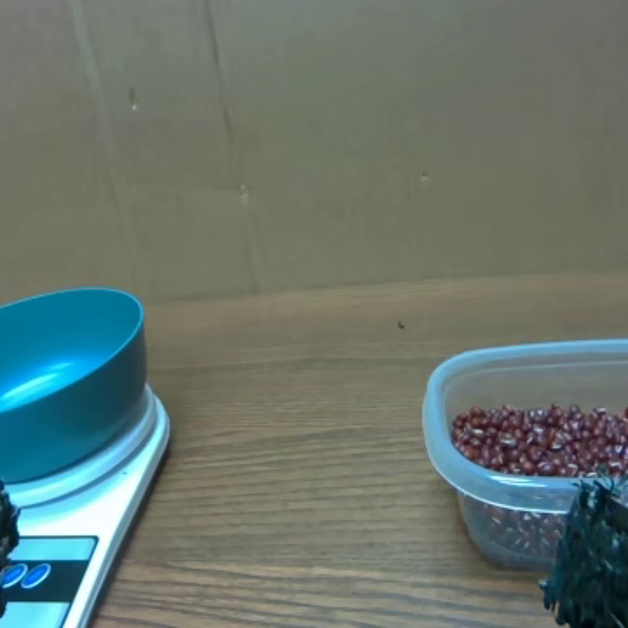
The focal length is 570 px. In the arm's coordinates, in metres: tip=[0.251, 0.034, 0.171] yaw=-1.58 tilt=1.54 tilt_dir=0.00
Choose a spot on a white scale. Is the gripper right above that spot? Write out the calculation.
White scale: at (96, 513)
Going straight down, the gripper lands: below the image
Error right in the image ≈ -0.142 m
Error up in the image ≈ 0.175 m
Image right, in the arm's axes = (cos(yaw), sin(yaw)) = (cos(-1.58), sin(-1.58)) = (-0.009, -1.000)
Image up, in the arm's axes = (-sin(yaw), cos(yaw)) = (1.000, -0.009)
Move = error right × image right + error up × image up = -0.142 × (-0.009, -1.000) + 0.175 × (1.000, -0.009) = (0.176, 0.140) m
New position = tip + move = (0.251, 0.034) + (0.176, 0.140) = (0.427, 0.174) m
Distance to move = √(0.176² + 0.140²) = 0.225 m
Lined up (within 0.02 m)? 0.225 ≥ 0.02, so no
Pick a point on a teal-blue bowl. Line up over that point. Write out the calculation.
Teal-blue bowl: at (20, 384)
Going straight down, the gripper lands: below the image
Error right in the image ≈ -0.234 m
Error up in the image ≈ 0.290 m
Image right, in the arm's axes = (cos(yaw), sin(yaw)) = (cos(-1.58), sin(-1.58)) = (-0.009, -1.000)
Image up, in the arm's axes = (-sin(yaw), cos(yaw)) = (1.000, -0.009)
Move = error right × image right + error up × image up = -0.234 × (-0.009, -1.000) + 0.290 × (1.000, -0.009) = (0.292, 0.231) m
New position = tip + move = (0.251, 0.034) + (0.292, 0.231) = (0.543, 0.265) m
Distance to move = √(0.292² + 0.231²) = 0.372 m
Lined up to begin with (within 0.02 m)? 0.372 ≥ 0.02, so no
